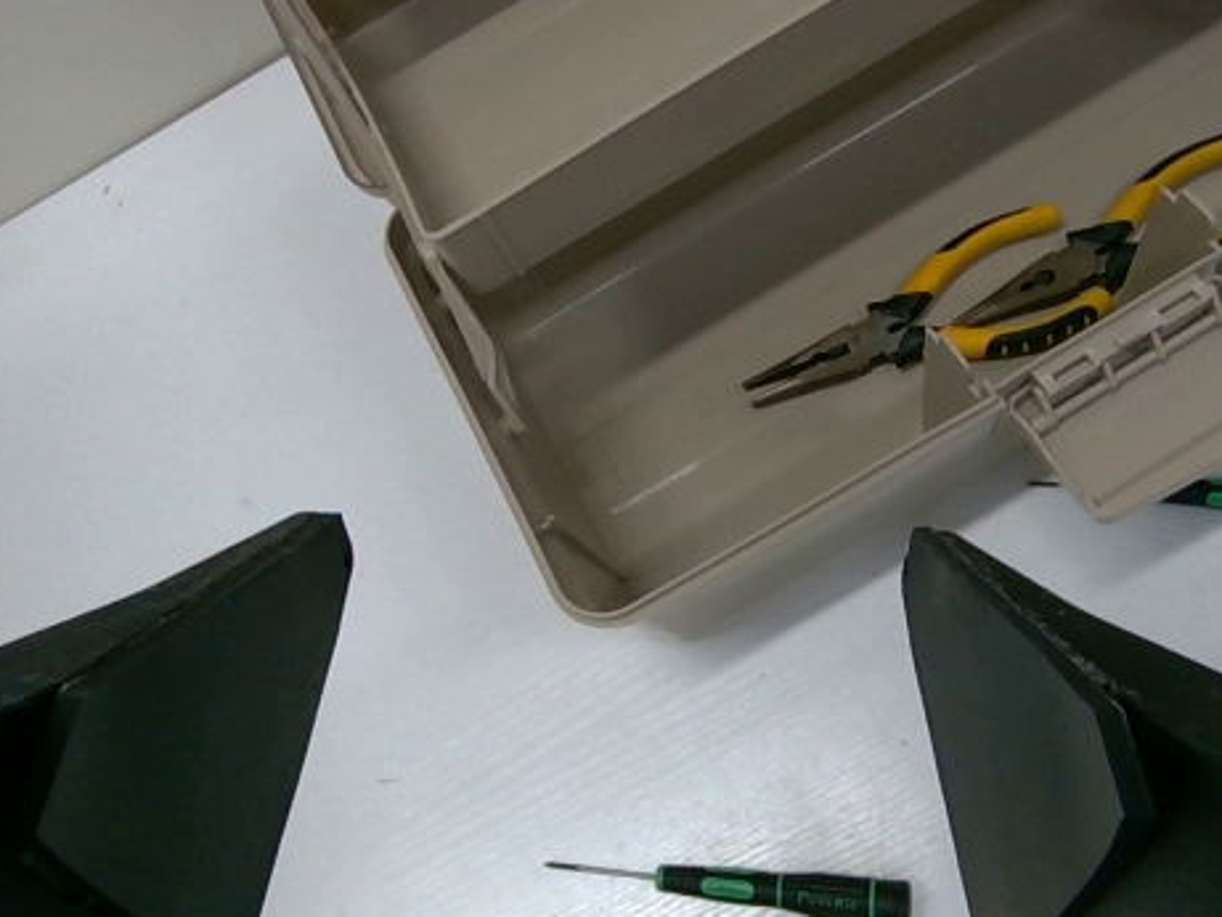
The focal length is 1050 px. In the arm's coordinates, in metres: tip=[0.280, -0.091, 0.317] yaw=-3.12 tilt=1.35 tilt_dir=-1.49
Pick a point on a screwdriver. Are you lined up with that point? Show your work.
Screwdriver: at (881, 902)
Where the gripper would land if lowered straight down: (817, 799)
Offset right in the picture ~ 0.022 m
Offset up in the picture ~ -0.037 m
Picture right, in the arm's axes = (cos(yaw), sin(yaw)) = (cos(-3.12), sin(-3.12)) = (-1.000, -0.022)
Picture up, in the arm's axes = (-sin(yaw), cos(yaw)) = (0.022, -1.000)
Move = offset right * picture right + offset up * picture up = 0.022 * (-1.000, -0.022) + (-0.037) * (0.022, -1.000) = (-0.023, 0.037) m
New position = tip + move = (0.280, -0.091) + (-0.023, 0.037) = (0.257, -0.054) m
Distance to move = sqrt((-0.023)**2 + 0.037**2) = 0.044 m
Lined up (within 0.02 m)? 0.044 >= 0.02, so no
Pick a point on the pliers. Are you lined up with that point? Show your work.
Pliers: at (891, 332)
Where the gripper would land if lowered straight down: (817, 799)
Offset right in the picture ~ 0.046 m
Offset up in the picture ~ 0.200 m
Picture right, in the arm's axes = (cos(yaw), sin(yaw)) = (cos(-3.12), sin(-3.12)) = (-1.000, -0.022)
Picture up, in the arm's axes = (-sin(yaw), cos(yaw)) = (0.022, -1.000)
Move = offset right * picture right + offset up * picture up = 0.046 * (-1.000, -0.022) + 0.200 * (0.022, -1.000) = (-0.042, -0.201) m
New position = tip + move = (0.280, -0.091) + (-0.042, -0.201) = (0.238, -0.292) m
Distance to move = sqrt((-0.042)**2 + (-0.201)**2) = 0.205 m
Lined up (within 0.02 m)? 0.205 >= 0.02, so no
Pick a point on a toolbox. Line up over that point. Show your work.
Toolbox: at (780, 88)
Where the gripper would land if lowered straight down: (817, 799)
Offset right in the picture ~ 0.012 m, after correcting for the viewing angle (in raw pixels, the point is left of the landing spot)
Offset up in the picture ~ 0.234 m
Picture right, in the arm's axes = (cos(yaw), sin(yaw)) = (cos(-3.12), sin(-3.12)) = (-1.000, -0.022)
Picture up, in the arm's axes = (-sin(yaw), cos(yaw)) = (0.022, -1.000)
Move = offset right * picture right + offset up * picture up = 0.012 * (-1.000, -0.022) + 0.234 * (0.022, -1.000) = (-0.007, -0.234) m
New position = tip + move = (0.280, -0.091) + (-0.007, -0.234) = (0.273, -0.325) m
Distance to move = sqrt((-0.007)**2 + (-0.234)**2) = 0.234 m
Lined up before the move (within 0.02 m)? 0.234 >= 0.02, so no
